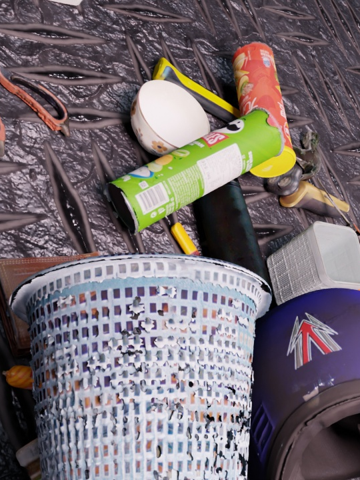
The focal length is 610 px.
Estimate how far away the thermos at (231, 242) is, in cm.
81.5
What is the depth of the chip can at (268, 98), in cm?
93.4
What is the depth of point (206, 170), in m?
0.735
